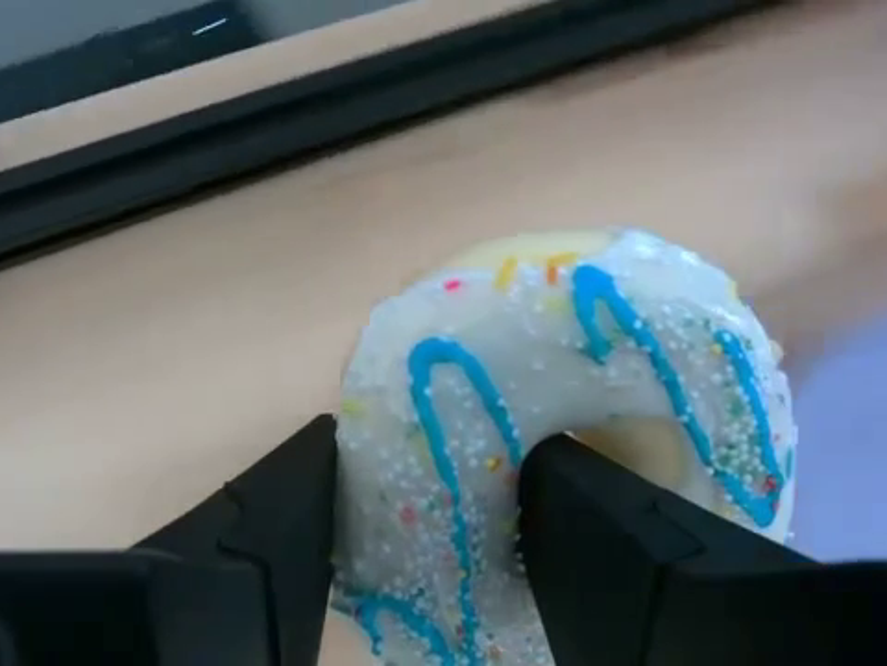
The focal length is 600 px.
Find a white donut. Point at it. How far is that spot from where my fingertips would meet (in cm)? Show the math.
Where the fingertips would meet: pixel (429, 444), depth: about 11.0 cm
White donut: pixel (577, 332), depth: about 8.5 cm
Ahead = object depth - fingertip depth = 8.5 - 11.0 = -2.5 cm
Right of the fingertips: about 1.9 cm
Down from the fingertips: about -2.0 cm
Distance = sqrt(ahead^2 + right^2 + down^2) = sqrt((-2.5)^2 + 1.9^2 + (-2.0)^2) = 3.7 cm
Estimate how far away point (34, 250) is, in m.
0.18
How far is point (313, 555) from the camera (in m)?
0.08
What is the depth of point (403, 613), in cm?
8.8
